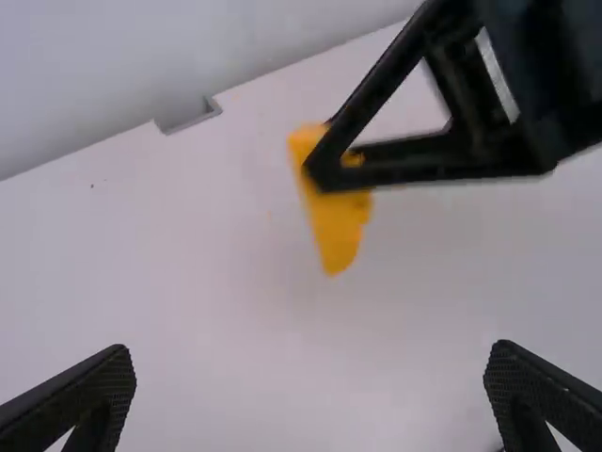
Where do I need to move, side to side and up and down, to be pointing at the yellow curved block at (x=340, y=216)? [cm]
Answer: Right by 1.2 centimeters and up by 1.0 centimeters.
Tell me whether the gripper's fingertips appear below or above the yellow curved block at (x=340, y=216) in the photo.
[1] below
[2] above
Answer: 1
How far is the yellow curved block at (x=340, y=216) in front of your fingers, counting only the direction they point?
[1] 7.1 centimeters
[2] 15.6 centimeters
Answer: 1
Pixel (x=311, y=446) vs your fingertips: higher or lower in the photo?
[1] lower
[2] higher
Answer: 1
